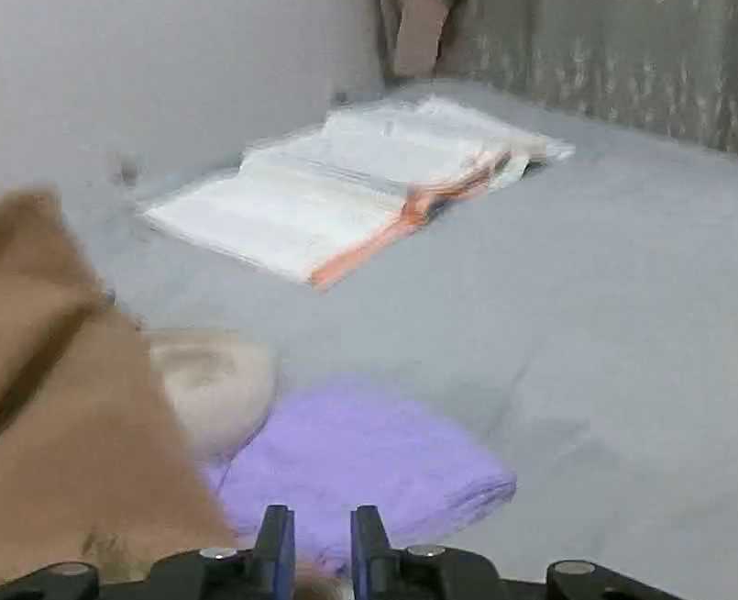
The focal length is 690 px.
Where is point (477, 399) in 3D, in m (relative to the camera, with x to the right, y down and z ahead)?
(0.074, 0.067, 0.457)

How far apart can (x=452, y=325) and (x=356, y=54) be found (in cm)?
180.1

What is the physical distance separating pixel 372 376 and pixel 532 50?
201.7 centimetres

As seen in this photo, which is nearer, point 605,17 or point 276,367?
point 276,367

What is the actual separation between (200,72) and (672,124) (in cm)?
144.7

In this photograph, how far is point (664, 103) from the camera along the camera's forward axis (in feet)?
6.560

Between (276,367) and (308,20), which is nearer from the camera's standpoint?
(276,367)

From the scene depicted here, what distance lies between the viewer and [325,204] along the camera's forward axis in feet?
2.457

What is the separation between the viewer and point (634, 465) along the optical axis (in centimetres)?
40.3

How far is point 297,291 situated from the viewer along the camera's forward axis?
58.2 centimetres

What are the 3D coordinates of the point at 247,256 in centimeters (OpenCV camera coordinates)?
(-11.3, -4.2, 63.4)

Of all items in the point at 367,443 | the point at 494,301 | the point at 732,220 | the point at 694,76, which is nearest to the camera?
the point at 367,443

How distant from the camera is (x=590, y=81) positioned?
83.08 inches

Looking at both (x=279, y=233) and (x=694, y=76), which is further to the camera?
(x=694, y=76)

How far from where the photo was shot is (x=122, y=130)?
4.997 ft

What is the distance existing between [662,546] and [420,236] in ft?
1.367

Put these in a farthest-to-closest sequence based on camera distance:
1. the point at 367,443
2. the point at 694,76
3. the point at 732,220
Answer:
the point at 694,76 > the point at 732,220 > the point at 367,443

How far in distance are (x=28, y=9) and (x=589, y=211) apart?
117.7cm

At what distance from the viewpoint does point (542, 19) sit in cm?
211.6

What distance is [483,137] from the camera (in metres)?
0.948

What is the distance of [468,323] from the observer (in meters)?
0.547

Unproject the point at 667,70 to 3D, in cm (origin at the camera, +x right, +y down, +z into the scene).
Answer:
(95.4, -74.6, 194.8)
